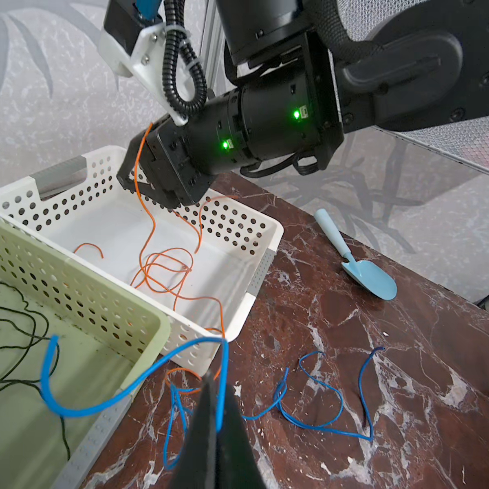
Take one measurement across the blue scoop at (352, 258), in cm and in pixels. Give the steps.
True size ≈ 18.0 cm
Endpoints: (317, 222), (392, 298)
Size in pixels = √((392 − 317)² + (298 − 222)²) = 107 px
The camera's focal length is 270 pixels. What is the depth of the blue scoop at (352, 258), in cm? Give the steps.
Depth = focal length × true size / size in pixels = 270 × 18.0 / 107 = 45.4 cm
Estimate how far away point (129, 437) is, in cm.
23.7
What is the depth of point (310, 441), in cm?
26.8
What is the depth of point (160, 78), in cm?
20.3
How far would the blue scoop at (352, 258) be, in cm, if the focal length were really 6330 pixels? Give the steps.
Depth = focal length × true size / size in pixels = 6330 × 18.0 / 107 = 1064.9 cm
